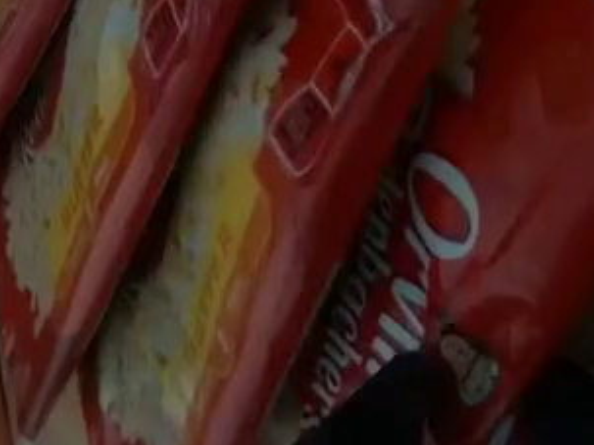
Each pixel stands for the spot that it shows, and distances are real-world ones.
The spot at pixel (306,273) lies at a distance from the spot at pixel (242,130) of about 0.027 m.
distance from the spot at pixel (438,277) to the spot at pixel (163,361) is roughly 0.071 m
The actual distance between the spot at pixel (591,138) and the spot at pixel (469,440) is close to 0.046 m.
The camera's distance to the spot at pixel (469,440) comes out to 0.087 m.
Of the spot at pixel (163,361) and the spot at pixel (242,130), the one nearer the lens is the spot at pixel (242,130).
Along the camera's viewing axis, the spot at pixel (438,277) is 0.090 m out.
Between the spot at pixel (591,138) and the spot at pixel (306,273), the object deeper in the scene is the spot at pixel (306,273).
